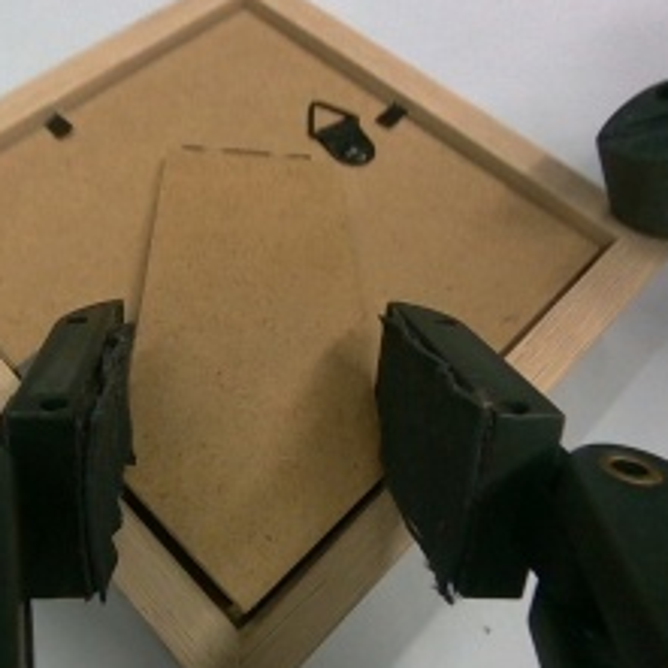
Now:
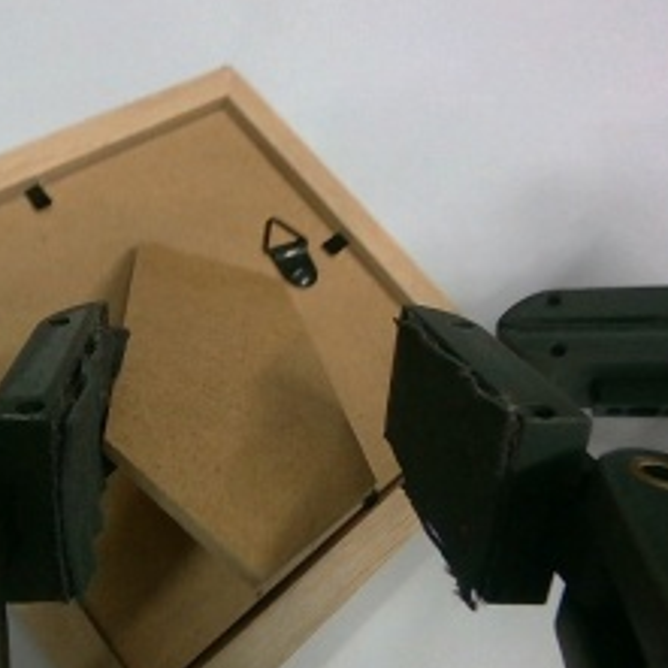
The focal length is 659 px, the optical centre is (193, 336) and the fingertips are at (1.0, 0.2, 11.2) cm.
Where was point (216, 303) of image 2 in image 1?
[254, 205]
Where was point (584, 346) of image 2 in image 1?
out of view
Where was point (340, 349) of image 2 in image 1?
[413, 220]
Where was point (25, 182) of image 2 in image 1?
[42, 112]
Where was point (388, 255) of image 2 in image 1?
[456, 113]
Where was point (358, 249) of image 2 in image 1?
[419, 115]
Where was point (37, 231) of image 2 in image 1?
[61, 157]
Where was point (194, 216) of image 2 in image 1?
[227, 115]
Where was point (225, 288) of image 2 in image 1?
[264, 188]
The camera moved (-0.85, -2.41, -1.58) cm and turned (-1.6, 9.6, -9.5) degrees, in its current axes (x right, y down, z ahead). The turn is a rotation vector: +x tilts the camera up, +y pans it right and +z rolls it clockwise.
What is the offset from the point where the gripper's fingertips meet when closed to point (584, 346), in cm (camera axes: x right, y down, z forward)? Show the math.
Same point in image 1: out of view, so can't triangulate
Depth ~ 13.2 cm
Right of the camera = (x - centre x) * depth / focal length = (584 - 193) * 13.2 / 659 = 7.8 cm
Down from the camera = (y - centre y) * depth / focal length = (346 - 336) * 13.2 / 659 = 0.2 cm
Offset = (right, down, depth) - fingertips = (7.8, 0.2, 13.2) - (1.0, 0.2, 11.2) = (6.8, 0.0, 2.0) cm
Between the fingers? no
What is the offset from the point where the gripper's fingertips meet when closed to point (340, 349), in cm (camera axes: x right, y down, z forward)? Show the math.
Same point in image 1: (413, 220)
Lens distortion: small
Without the rotation = (413, 220) rotated by (1.6, -9.6, 9.5) degrees = (314, 234)
Parallax in y = 234 - 349 = -115 px
Pixels from centre = 234 - 336 = -102 px
Depth = (focal length * move down - pixels from centre * move ahead) / parallax = (659 * (-2.41) - (-102) * (-1.58)) / (-115) = (-1588.19 - 161.16) / (-115) = -1749.35 / (-115) = 15.2 cm
Right of the camera = (x - centre x) * depth / focal length = (340 - 193) * 15.2 / 659 = 3.4 cm
Down from the camera = (y - centre y) * depth / focal length = (349 - 336) * 15.2 / 659 = 0.3 cm
Offset = (right, down, depth) - fingertips = (3.4, 0.3, 15.2) - (1.0, 0.2, 11.2) = (2.4, 0.1, 4.0) cm
Between the fingers? no
